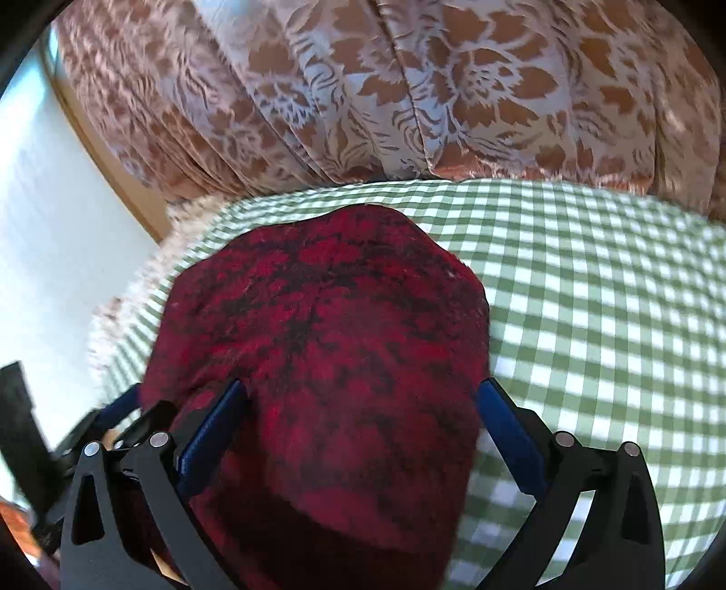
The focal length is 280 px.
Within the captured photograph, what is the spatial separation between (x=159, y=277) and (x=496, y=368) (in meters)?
0.739

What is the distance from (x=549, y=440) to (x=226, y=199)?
2.525 ft

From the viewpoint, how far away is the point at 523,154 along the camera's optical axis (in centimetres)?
31.3

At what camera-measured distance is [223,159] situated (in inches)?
19.20

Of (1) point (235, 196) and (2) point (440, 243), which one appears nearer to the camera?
(2) point (440, 243)

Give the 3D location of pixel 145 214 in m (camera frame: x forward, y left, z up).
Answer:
(1.137, 1.202, 0.493)

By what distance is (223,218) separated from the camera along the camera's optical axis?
23.01 inches

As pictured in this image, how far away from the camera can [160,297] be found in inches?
19.60

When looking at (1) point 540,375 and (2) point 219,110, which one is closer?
(1) point 540,375

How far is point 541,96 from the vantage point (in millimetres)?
215

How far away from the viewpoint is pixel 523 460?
0.223 ft

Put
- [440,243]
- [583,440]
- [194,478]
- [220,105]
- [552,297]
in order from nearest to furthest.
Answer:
[194,478] < [583,440] < [552,297] < [440,243] < [220,105]

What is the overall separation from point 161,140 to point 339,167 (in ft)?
1.616

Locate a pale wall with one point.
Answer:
(46, 226)

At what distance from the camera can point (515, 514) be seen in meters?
0.118

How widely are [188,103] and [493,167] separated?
0.548 meters

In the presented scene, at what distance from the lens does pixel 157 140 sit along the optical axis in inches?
18.49

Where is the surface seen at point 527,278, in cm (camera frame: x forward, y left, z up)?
(22.0, -14.7, 2.3)
